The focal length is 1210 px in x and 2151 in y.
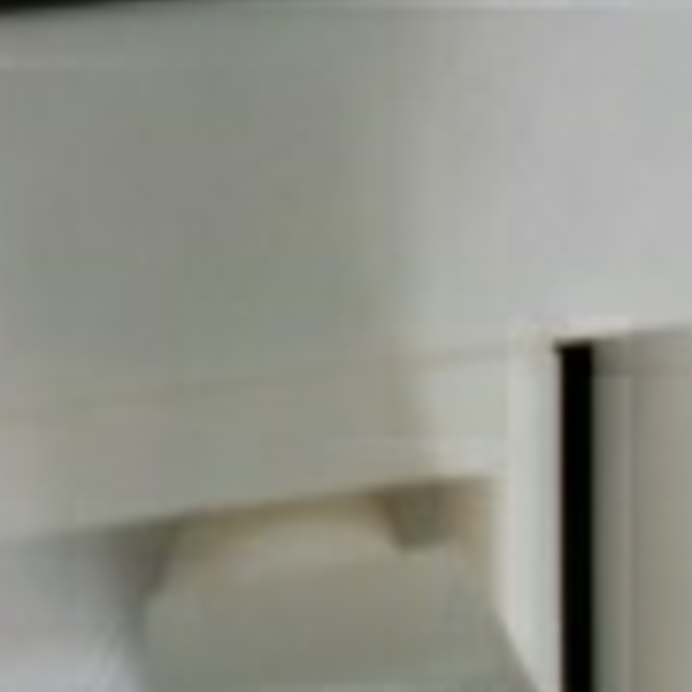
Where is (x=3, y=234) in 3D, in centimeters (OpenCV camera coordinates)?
(-3.1, -0.6, 10.8)

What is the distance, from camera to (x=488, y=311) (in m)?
0.12

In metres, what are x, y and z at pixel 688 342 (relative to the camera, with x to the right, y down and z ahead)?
(0.034, 0.000, 0.122)

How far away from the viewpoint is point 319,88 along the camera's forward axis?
112mm

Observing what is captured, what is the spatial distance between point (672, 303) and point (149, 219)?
0.05 m

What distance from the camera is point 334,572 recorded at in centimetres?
11.6

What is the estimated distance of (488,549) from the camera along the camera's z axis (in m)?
0.12

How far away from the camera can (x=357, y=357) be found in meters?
0.12

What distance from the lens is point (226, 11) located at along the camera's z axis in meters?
0.11

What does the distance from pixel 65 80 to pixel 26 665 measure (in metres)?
0.05

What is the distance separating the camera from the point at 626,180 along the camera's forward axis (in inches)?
4.64

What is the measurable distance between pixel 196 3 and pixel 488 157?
2.9 centimetres

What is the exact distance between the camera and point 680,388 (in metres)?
0.12

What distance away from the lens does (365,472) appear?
0.381ft

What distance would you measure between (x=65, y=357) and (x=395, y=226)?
0.104ft

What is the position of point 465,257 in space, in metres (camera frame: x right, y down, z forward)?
(0.011, -0.005, 0.116)
